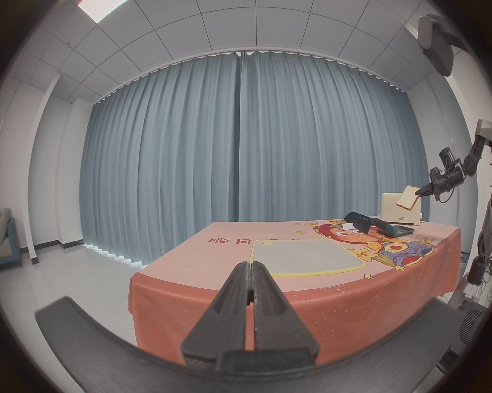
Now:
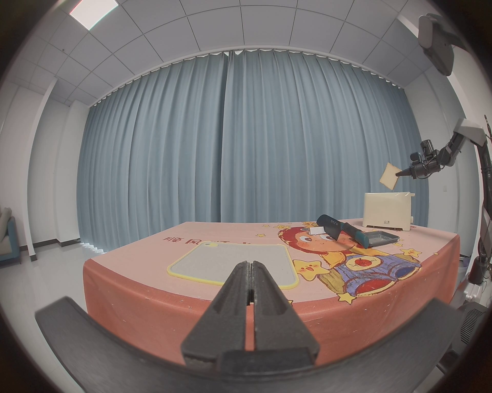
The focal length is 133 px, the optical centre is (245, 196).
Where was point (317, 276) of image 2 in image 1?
[372, 258]
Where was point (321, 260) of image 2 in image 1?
[366, 248]
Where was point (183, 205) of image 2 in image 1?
[199, 205]
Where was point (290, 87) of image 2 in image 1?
[303, 90]
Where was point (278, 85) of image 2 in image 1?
[291, 87]
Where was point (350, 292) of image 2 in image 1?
[399, 264]
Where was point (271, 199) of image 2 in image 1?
[288, 199]
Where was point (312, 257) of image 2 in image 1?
[358, 246]
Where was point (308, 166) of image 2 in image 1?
[322, 167]
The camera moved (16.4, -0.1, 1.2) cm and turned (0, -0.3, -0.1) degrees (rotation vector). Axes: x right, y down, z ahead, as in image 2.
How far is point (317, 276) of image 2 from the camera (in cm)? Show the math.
In image 1: (372, 258)
Lens distortion: too large to triangulate
Estimated depth ~ 20.2 cm
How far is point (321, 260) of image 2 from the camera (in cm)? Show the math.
In image 1: (366, 248)
Lens distortion: too large to triangulate
Estimated depth ~ 26.1 cm
